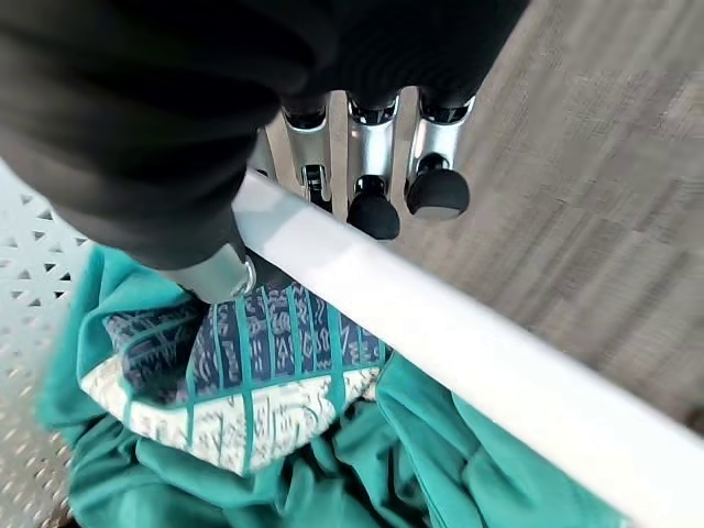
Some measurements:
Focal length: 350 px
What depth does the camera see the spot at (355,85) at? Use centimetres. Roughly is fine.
Its depth is about 8 cm.
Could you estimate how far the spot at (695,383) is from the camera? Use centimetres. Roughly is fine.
Looks like 53 cm.
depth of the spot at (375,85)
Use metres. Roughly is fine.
I'd say 0.08 m.
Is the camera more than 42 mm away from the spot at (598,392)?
yes
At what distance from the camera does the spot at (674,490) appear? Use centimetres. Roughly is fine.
The camera is 7 cm from the spot at (674,490).
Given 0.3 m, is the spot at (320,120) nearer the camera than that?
yes
